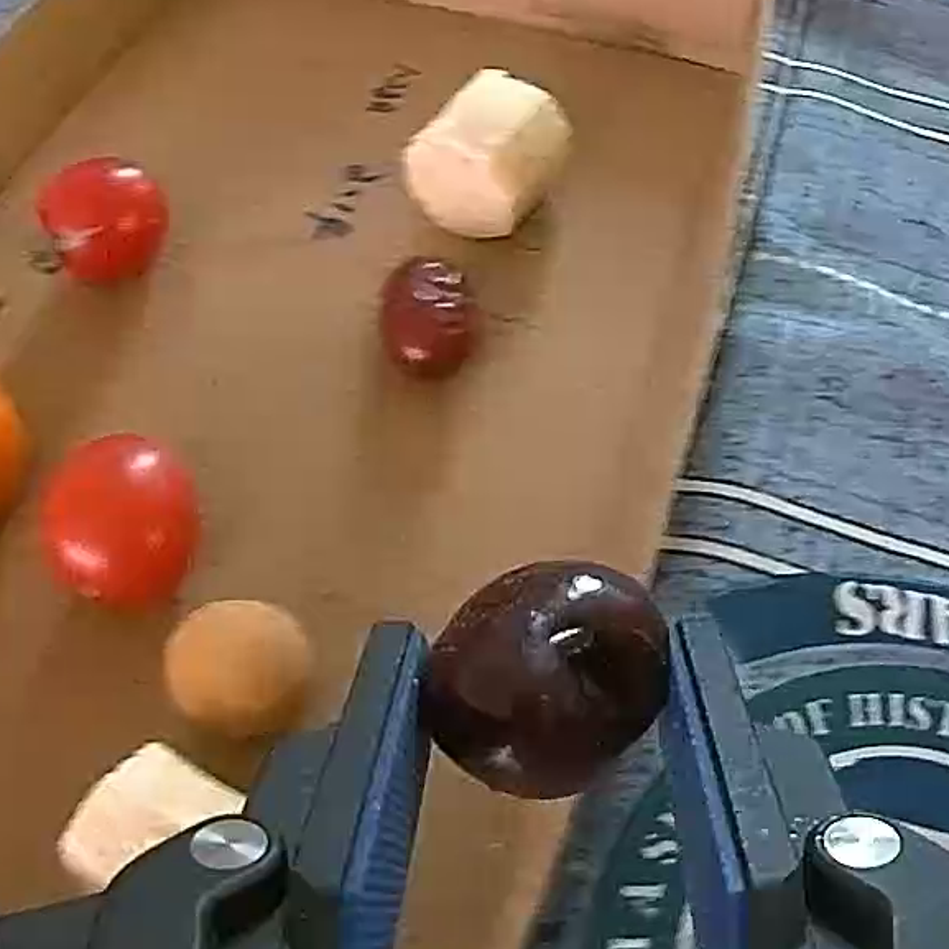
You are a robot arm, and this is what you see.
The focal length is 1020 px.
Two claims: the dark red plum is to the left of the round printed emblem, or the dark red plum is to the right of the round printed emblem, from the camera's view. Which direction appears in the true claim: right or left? left
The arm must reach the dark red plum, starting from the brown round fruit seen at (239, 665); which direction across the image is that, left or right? right
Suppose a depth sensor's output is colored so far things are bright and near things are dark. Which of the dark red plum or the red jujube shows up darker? the dark red plum
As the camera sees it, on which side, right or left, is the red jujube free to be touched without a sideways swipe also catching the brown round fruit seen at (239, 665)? right
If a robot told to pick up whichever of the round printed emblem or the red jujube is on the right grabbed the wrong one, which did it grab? the red jujube
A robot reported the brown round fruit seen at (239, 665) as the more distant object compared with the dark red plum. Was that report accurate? yes
